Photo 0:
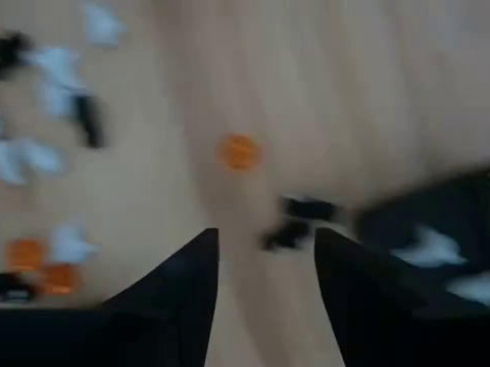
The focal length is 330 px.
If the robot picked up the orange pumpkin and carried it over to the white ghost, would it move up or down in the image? down
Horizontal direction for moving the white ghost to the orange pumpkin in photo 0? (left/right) left
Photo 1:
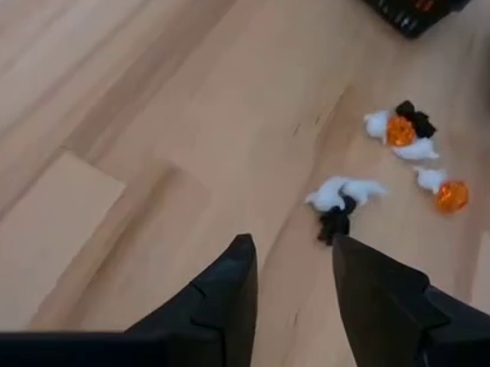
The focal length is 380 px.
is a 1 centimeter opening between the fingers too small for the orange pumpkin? yes
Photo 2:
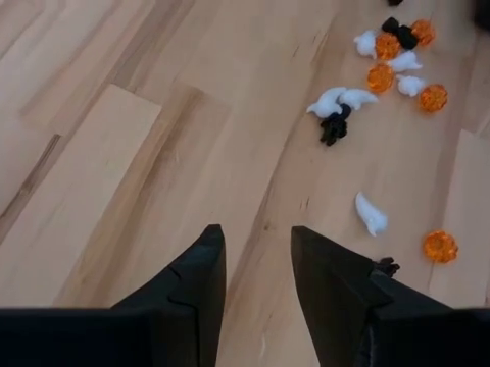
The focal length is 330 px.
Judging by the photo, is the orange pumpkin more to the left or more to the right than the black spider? right
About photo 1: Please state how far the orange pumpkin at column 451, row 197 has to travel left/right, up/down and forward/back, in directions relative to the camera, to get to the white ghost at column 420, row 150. left 1.8 centimeters; up 3.6 centimeters; forward 1.2 centimeters
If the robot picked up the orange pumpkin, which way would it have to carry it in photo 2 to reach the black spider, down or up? up
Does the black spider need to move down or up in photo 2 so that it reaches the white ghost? down
